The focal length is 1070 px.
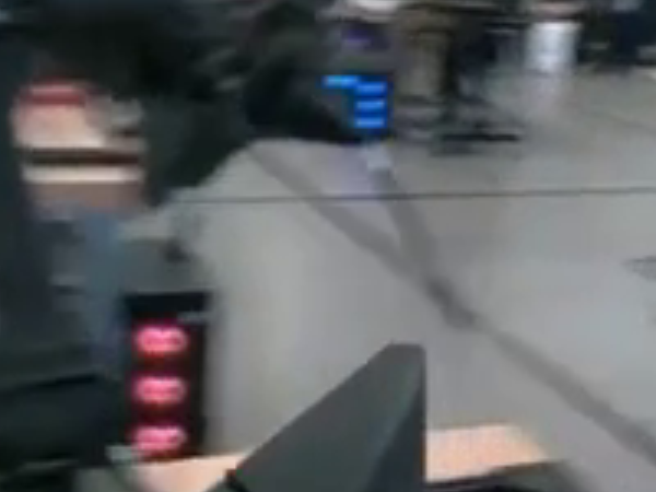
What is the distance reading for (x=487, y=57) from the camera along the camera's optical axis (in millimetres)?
5454

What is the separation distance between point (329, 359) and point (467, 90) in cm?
261.8

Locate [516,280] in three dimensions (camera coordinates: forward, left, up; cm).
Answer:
(410.3, -74.3, -13.4)

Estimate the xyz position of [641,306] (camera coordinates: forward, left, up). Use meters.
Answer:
(3.844, -1.166, -0.226)

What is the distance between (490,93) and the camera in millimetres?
5546

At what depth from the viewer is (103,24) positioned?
51.2cm

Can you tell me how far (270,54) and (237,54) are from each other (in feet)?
0.067

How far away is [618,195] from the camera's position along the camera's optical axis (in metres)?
5.294

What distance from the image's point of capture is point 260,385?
314.7 centimetres

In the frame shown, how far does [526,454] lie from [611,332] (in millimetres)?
2833

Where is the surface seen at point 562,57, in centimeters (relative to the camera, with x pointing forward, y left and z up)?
(538.3, -122.1, 97.6)

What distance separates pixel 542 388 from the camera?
3117 millimetres

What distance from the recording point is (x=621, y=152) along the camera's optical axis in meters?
5.422

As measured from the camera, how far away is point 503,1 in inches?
210.59

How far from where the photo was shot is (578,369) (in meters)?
3.283

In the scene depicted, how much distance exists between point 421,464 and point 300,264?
416.8cm
